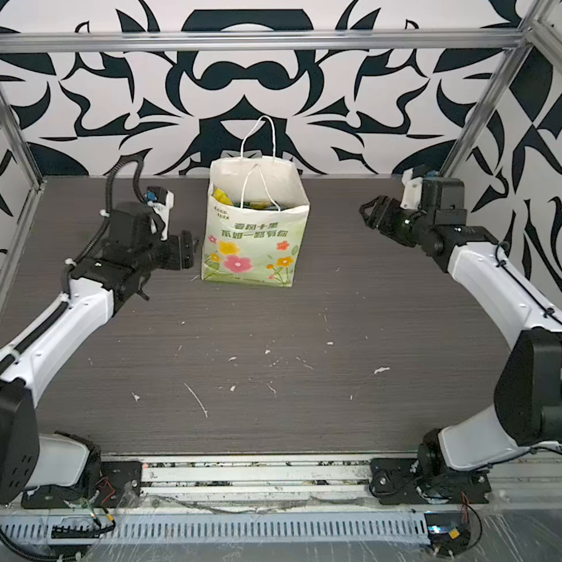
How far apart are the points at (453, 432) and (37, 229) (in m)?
1.057
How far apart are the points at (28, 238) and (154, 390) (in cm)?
54.5
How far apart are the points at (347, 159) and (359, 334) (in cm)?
52.0
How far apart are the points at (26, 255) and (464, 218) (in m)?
0.968
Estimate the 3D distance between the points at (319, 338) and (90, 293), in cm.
54.9
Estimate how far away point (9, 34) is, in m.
0.952
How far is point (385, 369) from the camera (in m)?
0.888
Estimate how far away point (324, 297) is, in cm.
101.2
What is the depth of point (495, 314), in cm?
54.0
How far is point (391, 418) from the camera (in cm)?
81.9
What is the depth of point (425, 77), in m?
1.049
